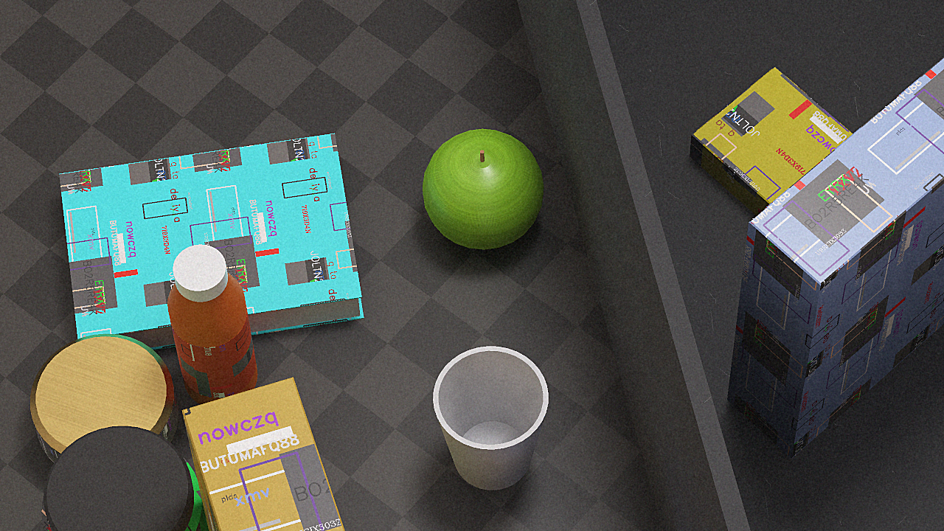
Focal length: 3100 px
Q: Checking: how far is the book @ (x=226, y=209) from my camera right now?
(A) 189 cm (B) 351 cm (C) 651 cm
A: (A) 189 cm
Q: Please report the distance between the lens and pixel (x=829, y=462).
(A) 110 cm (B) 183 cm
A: (B) 183 cm
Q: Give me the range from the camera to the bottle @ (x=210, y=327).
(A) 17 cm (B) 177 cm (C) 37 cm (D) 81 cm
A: (B) 177 cm
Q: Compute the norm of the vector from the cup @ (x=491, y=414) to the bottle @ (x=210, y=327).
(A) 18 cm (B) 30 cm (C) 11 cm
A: (A) 18 cm
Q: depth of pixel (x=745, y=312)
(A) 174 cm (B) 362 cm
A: (A) 174 cm
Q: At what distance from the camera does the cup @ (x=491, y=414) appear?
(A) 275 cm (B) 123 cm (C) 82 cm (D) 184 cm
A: (D) 184 cm
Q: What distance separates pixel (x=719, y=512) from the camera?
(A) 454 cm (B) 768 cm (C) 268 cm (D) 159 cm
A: (D) 159 cm
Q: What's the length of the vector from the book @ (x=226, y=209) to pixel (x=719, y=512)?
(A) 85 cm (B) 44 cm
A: (B) 44 cm
